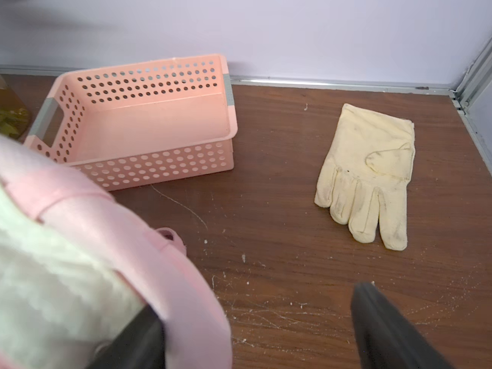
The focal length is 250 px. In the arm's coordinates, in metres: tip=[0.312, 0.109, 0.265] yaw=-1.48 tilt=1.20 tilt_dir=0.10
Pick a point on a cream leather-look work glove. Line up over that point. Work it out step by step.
Cream leather-look work glove: pixel (369, 174)
Going straight down, the gripper lands at: (262, 364)
Gap right in the image ≈ 0.178 m
Gap up in the image ≈ 0.235 m
Image right, in the arm's axes = (cos(yaw), sin(yaw)) = (cos(-1.48), sin(-1.48)) = (0.091, -0.996)
Image up, in the arm's axes = (-sin(yaw), cos(yaw)) = (0.996, 0.091)
Move = gap right * image right + gap up * image up = 0.178 * (0.091, -0.996) + 0.235 * (0.996, 0.091) = (0.250, -0.156) m
New position = tip + move = (0.312, 0.109) + (0.250, -0.156) = (0.562, -0.047) m
Length of the move = sqrt(0.250^2 + (-0.156)^2) = 0.295 m
Lined up to begin with (within 0.02 m)? 0.295 >= 0.02, so no
